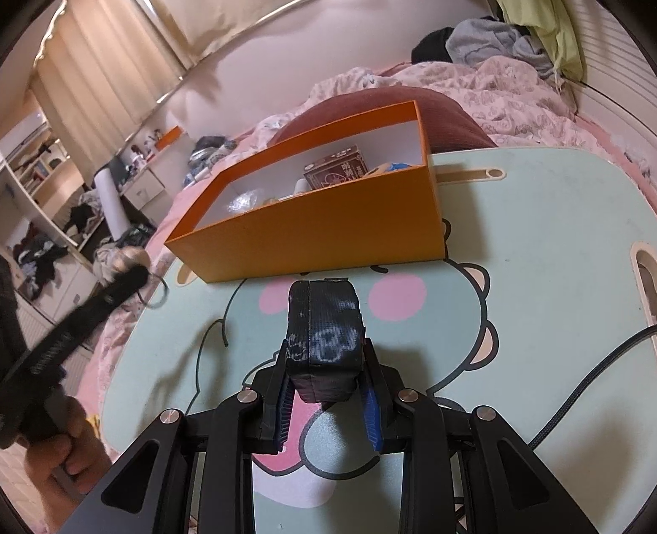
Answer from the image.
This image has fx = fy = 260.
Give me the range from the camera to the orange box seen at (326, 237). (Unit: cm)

~16.0 cm

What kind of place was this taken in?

It looks like a bedroom, with a small pale green table set up on a bed with pink bedding.

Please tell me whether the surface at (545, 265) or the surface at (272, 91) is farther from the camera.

the surface at (272, 91)

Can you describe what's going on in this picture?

A black gripper holds a small dark block above a pale green table with a cartoon design, with an open orange box behind it and a hand holding another black device at the left.

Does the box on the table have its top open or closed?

Open at the top

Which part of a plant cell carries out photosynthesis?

The chloroplast

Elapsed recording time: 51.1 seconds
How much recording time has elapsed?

51.1 seconds

